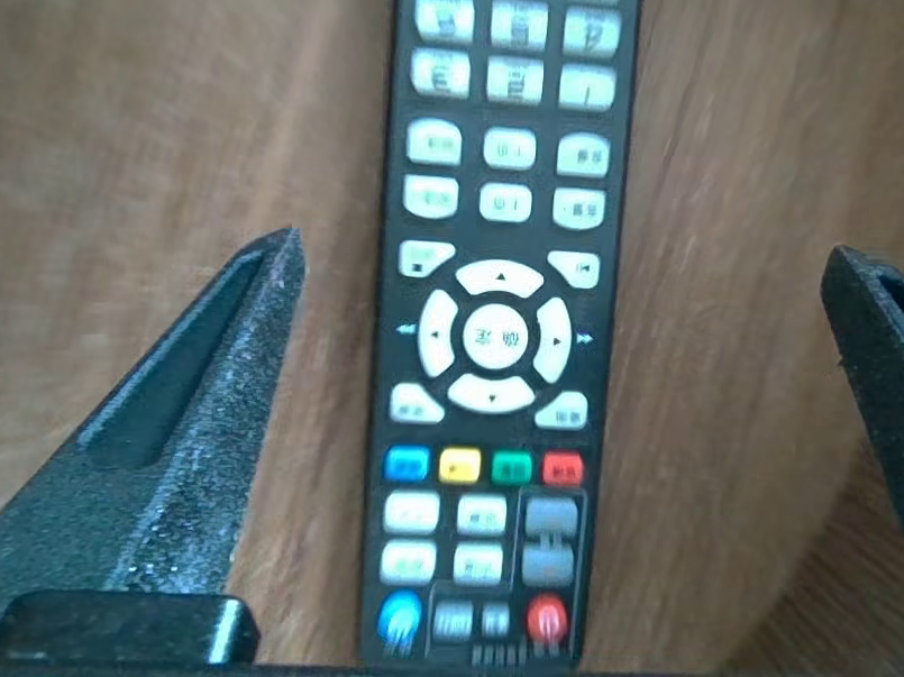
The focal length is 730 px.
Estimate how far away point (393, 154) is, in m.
0.143
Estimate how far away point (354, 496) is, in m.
0.161
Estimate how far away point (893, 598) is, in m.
0.153
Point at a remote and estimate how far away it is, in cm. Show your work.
Location: (499, 319)
Edges: (380, 258), (614, 273)
Span in pixels = sqrt((614 - 380)^2 + (273 - 258)^2) = 234 px
Physical span ≈ 4.7 cm
Distance from the camera = focal length * physical span / span in pixels = 730 * 4.7 / 234 = 14.7 cm
